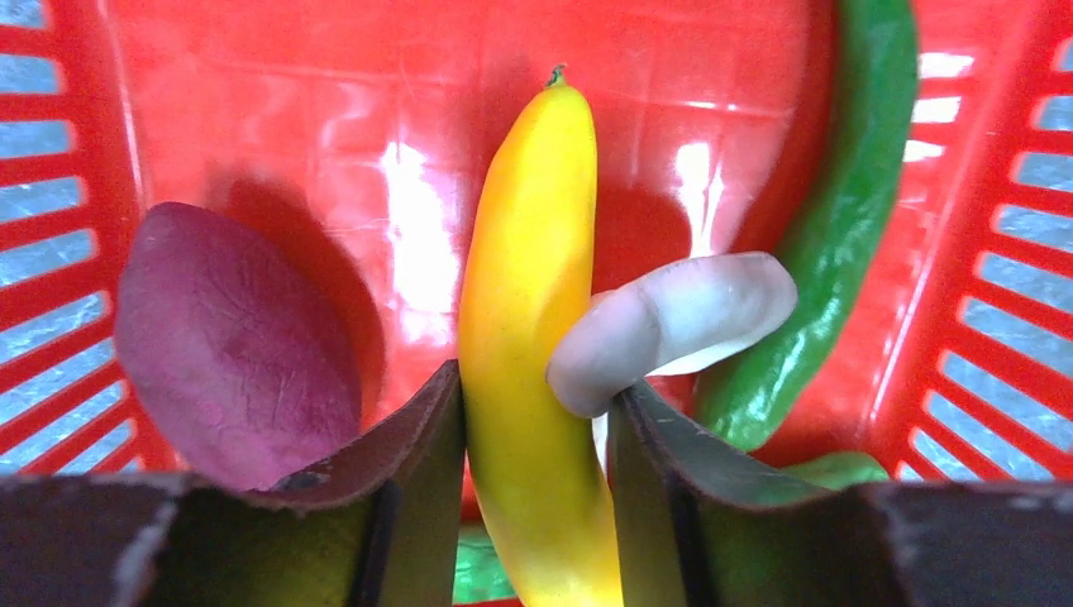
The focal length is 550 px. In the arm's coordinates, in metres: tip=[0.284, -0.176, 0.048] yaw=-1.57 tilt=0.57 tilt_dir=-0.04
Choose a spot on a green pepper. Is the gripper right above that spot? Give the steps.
Green pepper: pixel (750, 386)
Going straight down, the gripper lands at: (538, 373)
Error right in the image: about 0.063 m
Error up in the image: about -0.009 m
Image right, in the arm's axes = (cos(yaw), sin(yaw)) = (cos(-1.57), sin(-1.57)) = (0.001, -1.000)
Image up, in the arm's axes = (-sin(yaw), cos(yaw)) = (1.000, 0.001)
Move = error right * image right + error up * image up = 0.063 * (0.001, -1.000) + (-0.009) * (1.000, 0.001) = (-0.009, -0.063) m
New position = tip + move = (0.284, -0.176) + (-0.009, -0.063) = (0.275, -0.239) m
Length of the move = sqrt((-0.009)^2 + (-0.063)^2) = 0.064 m
Lined up (within 0.02 m)? 0.064 >= 0.02, so no
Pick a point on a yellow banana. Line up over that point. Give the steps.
Yellow banana: pixel (527, 281)
Going straight down, the gripper lands at: (538, 373)
Error right in the image: about -0.002 m
Error up in the image: about 0.032 m
Image right, in the arm's axes = (cos(yaw), sin(yaw)) = (cos(-1.57), sin(-1.57)) = (0.001, -1.000)
Image up, in the arm's axes = (-sin(yaw), cos(yaw)) = (1.000, 0.001)
Move = error right * image right + error up * image up = -0.002 * (0.001, -1.000) + 0.032 * (1.000, 0.001) = (0.032, 0.002) m
New position = tip + move = (0.284, -0.176) + (0.032, 0.002) = (0.316, -0.174) m
Length of the move = sqrt(0.032^2 + 0.002^2) = 0.032 m
Already lined up (within 0.02 m)? 0.032 >= 0.02, so no
